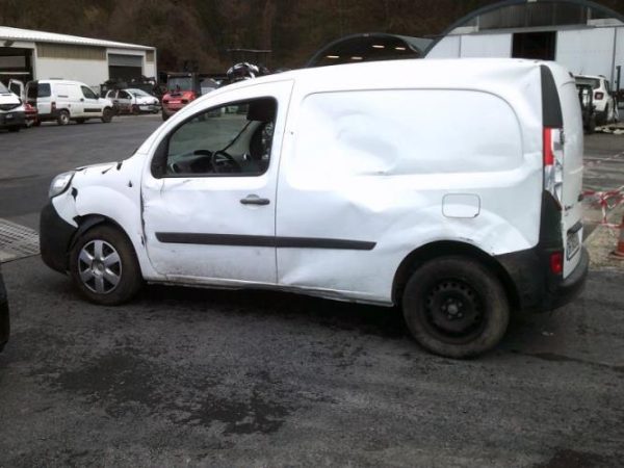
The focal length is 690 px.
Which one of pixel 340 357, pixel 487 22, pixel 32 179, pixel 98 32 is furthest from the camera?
pixel 98 32

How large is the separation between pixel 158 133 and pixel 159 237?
0.80 metres

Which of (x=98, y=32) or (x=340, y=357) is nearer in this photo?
(x=340, y=357)

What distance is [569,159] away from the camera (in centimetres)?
435

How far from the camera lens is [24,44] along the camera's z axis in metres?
39.9

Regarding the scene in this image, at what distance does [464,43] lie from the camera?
3259cm

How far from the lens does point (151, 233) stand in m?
5.19

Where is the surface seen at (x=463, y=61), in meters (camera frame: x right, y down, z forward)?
(0.96, -1.09, 4.38)

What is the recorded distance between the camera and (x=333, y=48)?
1395 inches

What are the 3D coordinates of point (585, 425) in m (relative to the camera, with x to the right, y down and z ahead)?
(1.41, 0.99, 3.57)

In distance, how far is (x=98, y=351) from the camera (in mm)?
4598

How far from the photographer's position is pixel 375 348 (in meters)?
4.64

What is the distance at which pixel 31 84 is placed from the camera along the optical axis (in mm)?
27688

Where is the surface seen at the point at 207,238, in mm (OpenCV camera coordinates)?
(-753, 34, 4992)

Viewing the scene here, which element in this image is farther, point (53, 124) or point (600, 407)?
point (53, 124)

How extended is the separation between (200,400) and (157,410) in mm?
241

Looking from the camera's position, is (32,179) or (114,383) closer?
(114,383)

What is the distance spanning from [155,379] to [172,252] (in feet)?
4.09

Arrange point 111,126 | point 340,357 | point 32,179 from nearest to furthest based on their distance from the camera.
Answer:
point 340,357 → point 32,179 → point 111,126

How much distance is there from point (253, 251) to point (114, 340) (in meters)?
1.13

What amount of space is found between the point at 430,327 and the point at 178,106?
1122 inches

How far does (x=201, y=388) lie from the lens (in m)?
4.02

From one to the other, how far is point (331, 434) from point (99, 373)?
5.22 feet
